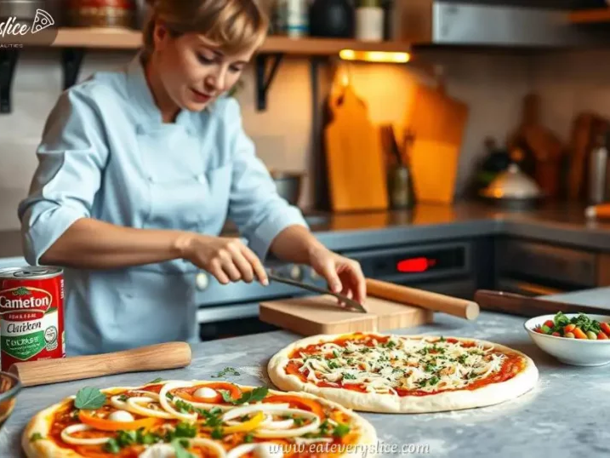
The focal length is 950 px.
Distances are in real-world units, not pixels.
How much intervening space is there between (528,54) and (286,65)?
116cm

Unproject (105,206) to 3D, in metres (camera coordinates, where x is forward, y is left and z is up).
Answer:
(2.08, 0.43, 0.05)

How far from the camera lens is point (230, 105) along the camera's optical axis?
2.24 m

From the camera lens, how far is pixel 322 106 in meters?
3.57

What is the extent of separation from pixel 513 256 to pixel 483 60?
1063 millimetres

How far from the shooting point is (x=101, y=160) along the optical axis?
2015 mm

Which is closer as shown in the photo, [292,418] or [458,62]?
[292,418]

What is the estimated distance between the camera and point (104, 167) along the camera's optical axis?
6.73ft

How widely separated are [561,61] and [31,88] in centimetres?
212

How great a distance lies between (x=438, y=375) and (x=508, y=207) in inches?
83.6

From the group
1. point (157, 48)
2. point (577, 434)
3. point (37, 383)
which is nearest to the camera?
point (577, 434)

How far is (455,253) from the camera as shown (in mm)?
3139

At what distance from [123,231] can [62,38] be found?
114cm

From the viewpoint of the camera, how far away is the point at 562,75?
3.89 meters

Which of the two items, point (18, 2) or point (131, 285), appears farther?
point (18, 2)

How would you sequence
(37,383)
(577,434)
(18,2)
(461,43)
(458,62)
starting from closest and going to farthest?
(577,434)
(37,383)
(18,2)
(461,43)
(458,62)

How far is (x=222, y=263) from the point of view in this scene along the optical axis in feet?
5.53

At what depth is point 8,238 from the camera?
282 cm

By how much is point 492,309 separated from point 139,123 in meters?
0.85

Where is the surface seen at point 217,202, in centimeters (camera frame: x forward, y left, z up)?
(221, 20, 6)

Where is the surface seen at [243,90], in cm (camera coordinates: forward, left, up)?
(340, 22, 49)

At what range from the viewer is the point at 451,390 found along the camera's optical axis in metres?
1.35

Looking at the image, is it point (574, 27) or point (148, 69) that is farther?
point (574, 27)
